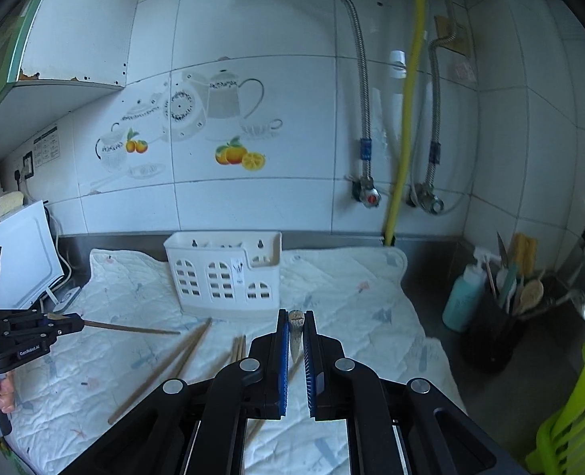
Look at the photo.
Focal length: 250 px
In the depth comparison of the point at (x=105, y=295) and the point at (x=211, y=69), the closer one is the point at (x=211, y=69).
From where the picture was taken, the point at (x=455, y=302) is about 373 mm away.
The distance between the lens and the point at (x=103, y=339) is 324 mm.
